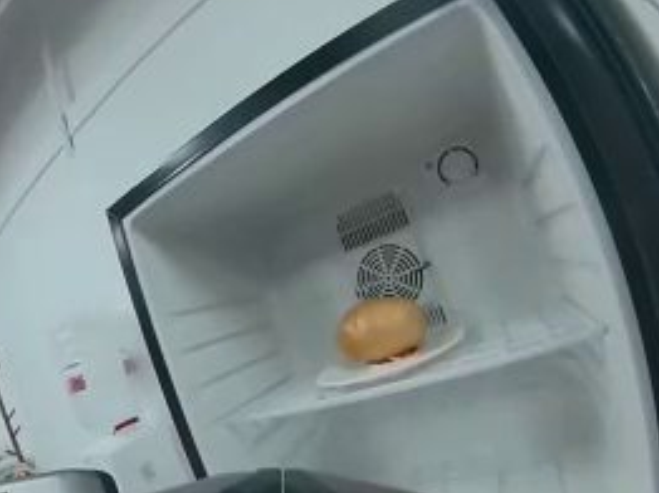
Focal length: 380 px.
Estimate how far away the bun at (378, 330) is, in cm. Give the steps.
Real size ~ 8.2 cm
Opposite edges: (338, 330), (423, 330)
Size in the image = 423 - 338 = 85 px
Depth = focal length * real size / size in the image = 380 * 8.2 / 85 = 36.7 cm
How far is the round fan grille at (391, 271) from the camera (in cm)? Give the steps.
Real size ~ 8.0 cm
Opposite edges: (358, 271), (423, 271)
Size in the image = 423 - 358 = 65 px
Depth = focal length * real size / size in the image = 380 * 8.0 / 65 = 46.8 cm
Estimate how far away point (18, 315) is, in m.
1.865
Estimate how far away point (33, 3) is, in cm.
160.1
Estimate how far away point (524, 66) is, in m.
0.193
